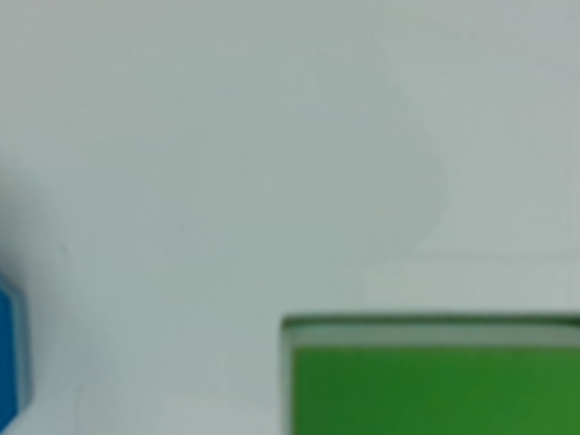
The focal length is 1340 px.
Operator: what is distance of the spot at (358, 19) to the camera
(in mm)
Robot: about 369 mm
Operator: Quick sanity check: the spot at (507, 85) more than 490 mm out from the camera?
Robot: no
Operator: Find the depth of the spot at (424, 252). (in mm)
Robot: about 369 mm
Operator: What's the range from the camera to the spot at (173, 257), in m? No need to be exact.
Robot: about 0.37 m
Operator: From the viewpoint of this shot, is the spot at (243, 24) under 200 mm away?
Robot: no
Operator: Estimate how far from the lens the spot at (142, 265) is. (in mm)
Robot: about 365 mm
